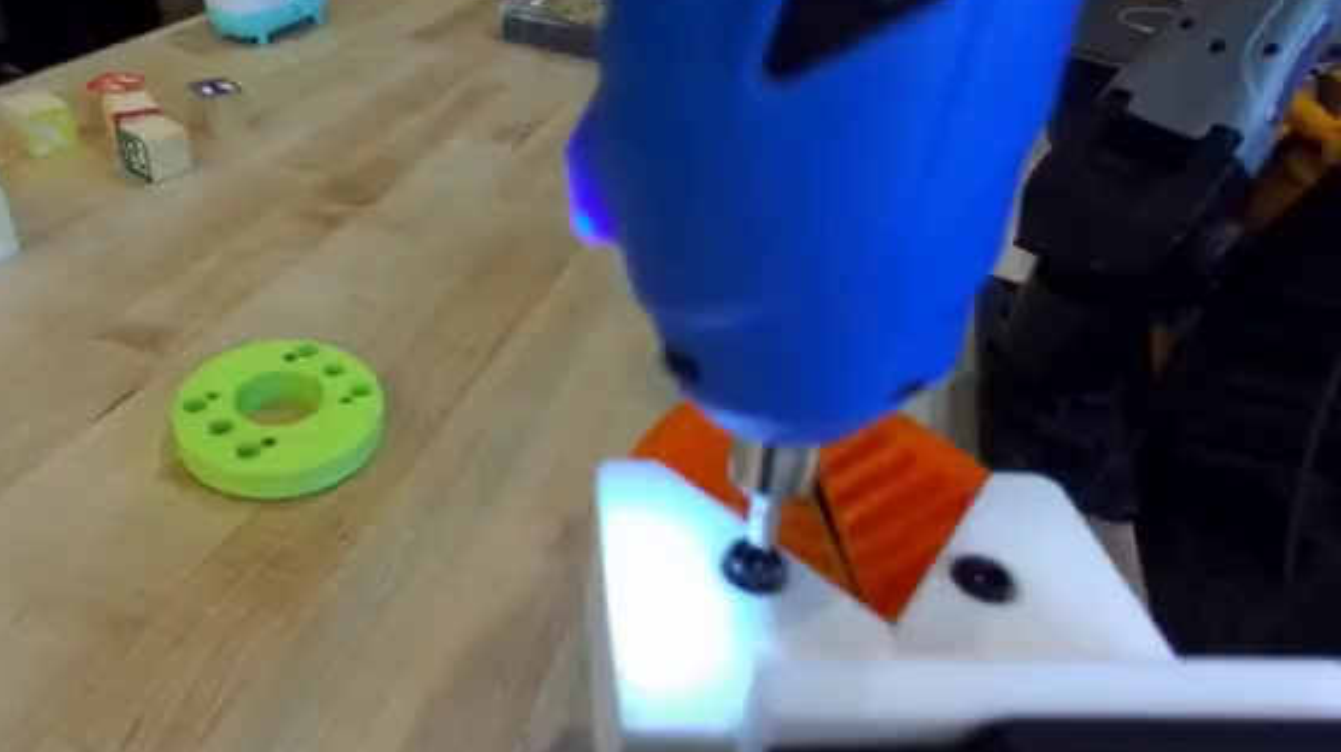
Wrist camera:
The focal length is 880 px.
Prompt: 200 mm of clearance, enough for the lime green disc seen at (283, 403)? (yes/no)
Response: Yes.

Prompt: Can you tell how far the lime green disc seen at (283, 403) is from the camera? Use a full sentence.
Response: The estimated depth of the lime green disc seen at (283, 403) from the camera is 40.1 cm.

